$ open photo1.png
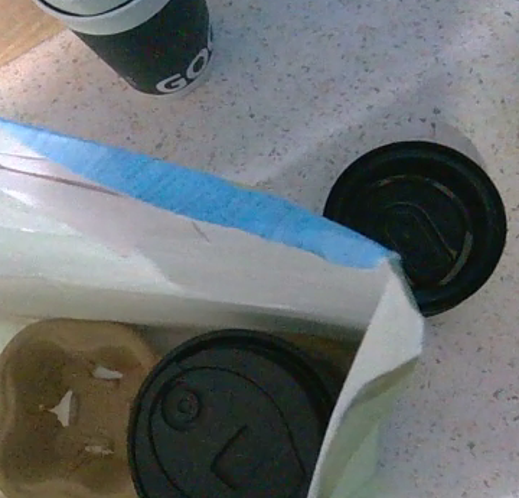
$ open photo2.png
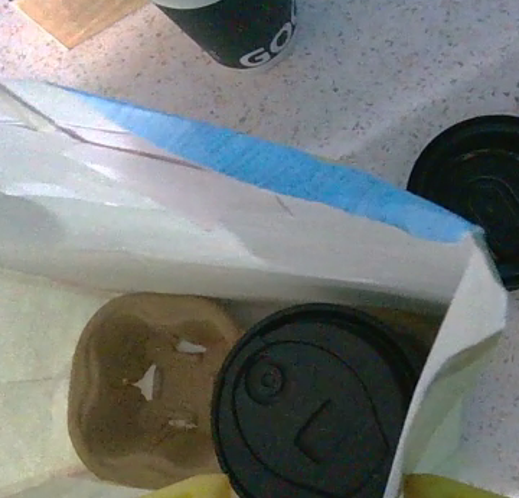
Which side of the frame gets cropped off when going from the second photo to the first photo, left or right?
Left
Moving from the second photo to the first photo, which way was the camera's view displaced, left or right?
Right
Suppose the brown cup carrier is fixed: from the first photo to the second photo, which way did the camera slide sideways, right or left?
Left
